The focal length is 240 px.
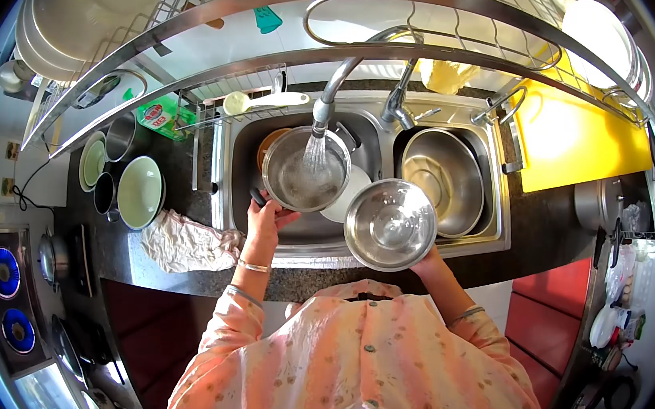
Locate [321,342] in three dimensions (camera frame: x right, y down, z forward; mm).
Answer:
(-6, 159, 248)

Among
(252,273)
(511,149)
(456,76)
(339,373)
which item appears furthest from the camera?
(511,149)

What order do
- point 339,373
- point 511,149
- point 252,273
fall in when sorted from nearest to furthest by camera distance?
point 339,373 → point 252,273 → point 511,149

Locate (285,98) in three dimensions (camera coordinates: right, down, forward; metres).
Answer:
(-0.075, -0.189, 0.401)

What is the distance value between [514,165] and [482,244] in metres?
0.256

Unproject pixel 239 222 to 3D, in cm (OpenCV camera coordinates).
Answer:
(-23.4, 4.7, 61.6)

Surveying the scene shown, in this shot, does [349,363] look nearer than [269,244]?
Yes

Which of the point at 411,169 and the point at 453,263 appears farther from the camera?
the point at 411,169

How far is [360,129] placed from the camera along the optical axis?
0.722 meters

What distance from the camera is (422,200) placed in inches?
18.31

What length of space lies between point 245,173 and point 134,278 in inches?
22.89

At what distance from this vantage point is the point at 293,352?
0.800 ft

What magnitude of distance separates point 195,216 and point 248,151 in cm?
24.5

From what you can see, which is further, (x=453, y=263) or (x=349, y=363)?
(x=453, y=263)

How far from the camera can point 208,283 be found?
59.9 centimetres

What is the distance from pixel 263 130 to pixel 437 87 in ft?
1.684

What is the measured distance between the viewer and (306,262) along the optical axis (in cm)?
58.5

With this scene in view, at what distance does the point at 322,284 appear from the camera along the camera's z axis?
0.573 metres

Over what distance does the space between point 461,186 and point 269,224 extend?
1.900 ft

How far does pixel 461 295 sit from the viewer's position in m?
0.386

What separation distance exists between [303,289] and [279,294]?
0.065m

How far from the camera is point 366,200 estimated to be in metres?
0.499

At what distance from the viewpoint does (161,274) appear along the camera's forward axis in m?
0.605
